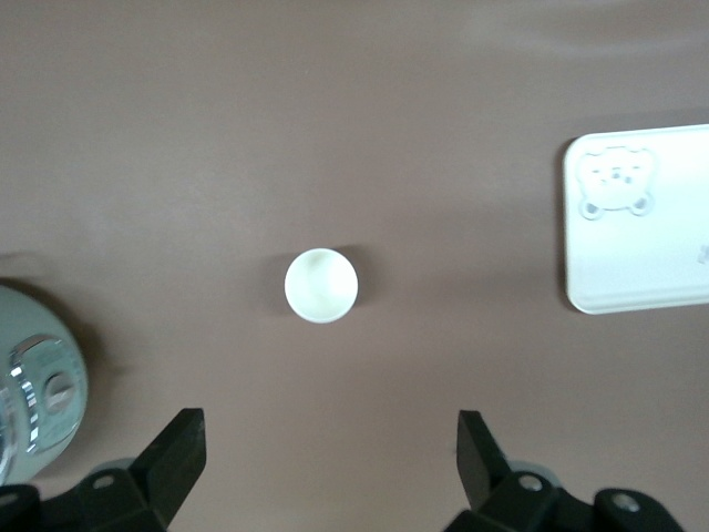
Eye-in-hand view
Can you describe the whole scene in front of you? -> I'm looking down at a smooth, plain greyish-brown surface with a small round white object near the middle. On the right is a pale, rounded rectangular item with a bear design, and on the left is part of a pale, rounded object with a knob-like detail. The two dark fingers of my gripper reach in from the bottom edge.
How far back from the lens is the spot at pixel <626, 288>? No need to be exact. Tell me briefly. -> Roughly 544 mm.
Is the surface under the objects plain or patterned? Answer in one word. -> Plain
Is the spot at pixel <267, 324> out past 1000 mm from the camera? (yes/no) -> no
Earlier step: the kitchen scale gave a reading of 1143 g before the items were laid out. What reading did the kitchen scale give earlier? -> The kitchen scale read 1143 g.
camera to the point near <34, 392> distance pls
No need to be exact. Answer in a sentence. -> Its depth is about 426 mm.
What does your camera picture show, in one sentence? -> It shows a small white round object between a pale bear-decorated rectangular item and a partly visible rounded pale object, with two black gripper fingers at the bottom.
